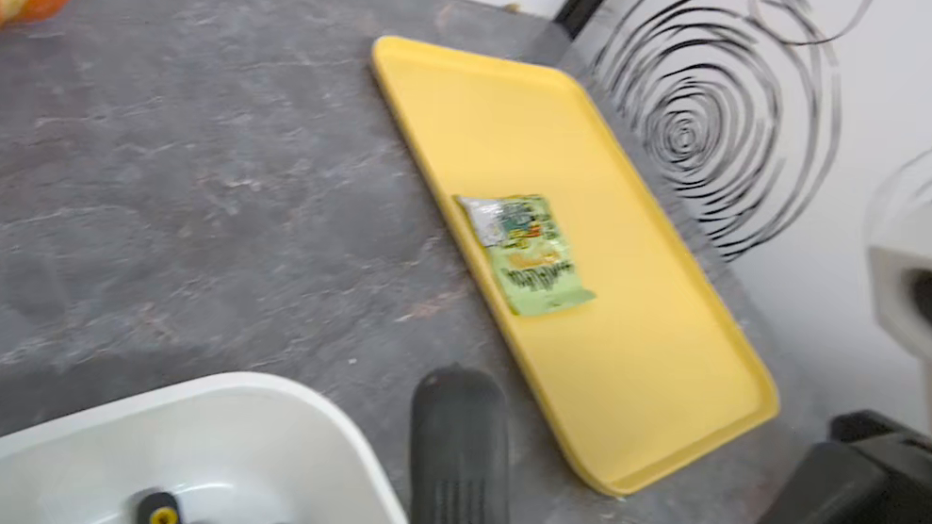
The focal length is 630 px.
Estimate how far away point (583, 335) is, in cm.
46.1
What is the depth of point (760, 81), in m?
0.694
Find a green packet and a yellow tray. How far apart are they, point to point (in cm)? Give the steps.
Green packet: pixel (516, 231), depth ≈ 47.5 cm
Yellow tray: pixel (643, 368), depth ≈ 47.9 cm
Gap in the image plane ≈ 13.6 cm
Depth gap = 47.9 - 47.5 = 0.4 cm
Straight-line distance = √(gap in the image plane² + depth gap²) = √(13.6² + 0.4²) = 13.6 cm
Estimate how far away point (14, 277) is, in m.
0.277
